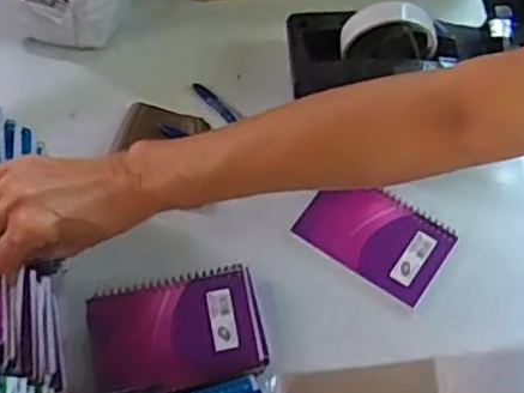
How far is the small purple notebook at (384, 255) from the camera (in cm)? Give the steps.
Edge pixels: (313, 196), (437, 273)
Real size ≈ 13.0 cm
Size in pixels = √((437 - 313)² + (273 - 196)²) = 146 px
Focal length ≈ 700 px
Distance = focal length · real size / size in pixels = 700 · 13.0 / 146 = 62.3 cm
